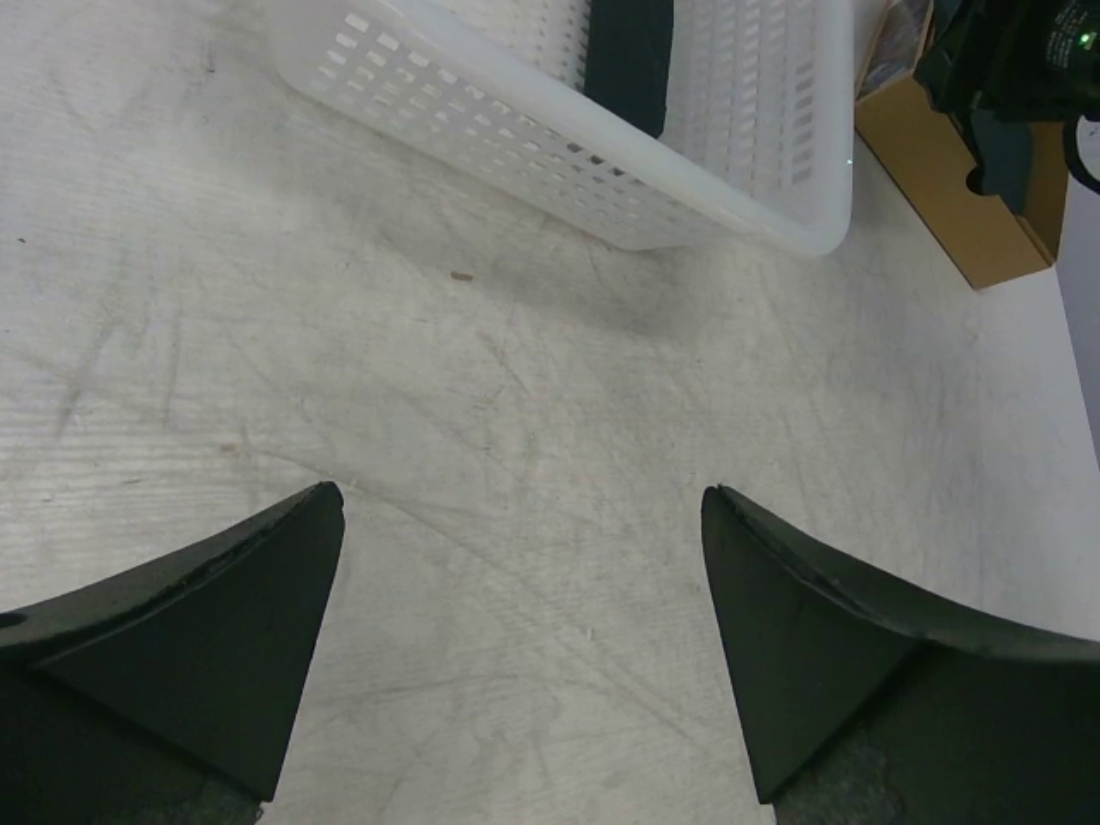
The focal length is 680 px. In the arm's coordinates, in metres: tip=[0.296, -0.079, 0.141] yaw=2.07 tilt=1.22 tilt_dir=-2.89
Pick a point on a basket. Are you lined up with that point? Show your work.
Basket: at (471, 81)
Where the gripper would land if lowered straight down: (346, 537)
Offset right in the image ≈ -0.004 m
Offset up in the image ≈ 0.131 m
Image right, in the arm's axes = (cos(yaw), sin(yaw)) = (cos(2.07), sin(2.07)) = (-0.479, 0.878)
Image up, in the arm's axes = (-sin(yaw), cos(yaw)) = (-0.878, -0.479)
Move = offset right × image right + offset up × image up = -0.004 × (-0.479, 0.878) + 0.131 × (-0.878, -0.479) = (-0.113, -0.066) m
Target = tip + move = (0.296, -0.079) + (-0.113, -0.066) = (0.183, -0.145) m
Length of the move = √((-0.113)² + (-0.066)²) = 0.131 m
Lined up (within 0.02 m)? 0.131 ≥ 0.02, so no
